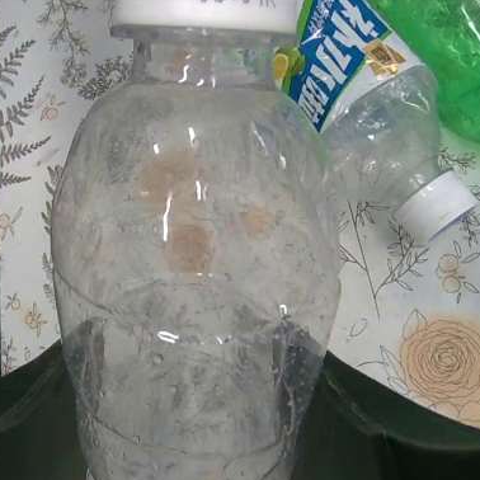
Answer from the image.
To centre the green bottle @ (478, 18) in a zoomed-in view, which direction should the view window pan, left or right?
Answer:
right
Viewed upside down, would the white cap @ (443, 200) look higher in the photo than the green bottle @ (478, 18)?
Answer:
yes
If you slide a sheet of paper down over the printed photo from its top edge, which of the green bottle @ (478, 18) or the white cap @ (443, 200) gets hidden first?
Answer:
the green bottle
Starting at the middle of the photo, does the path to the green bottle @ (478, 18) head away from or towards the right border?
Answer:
towards
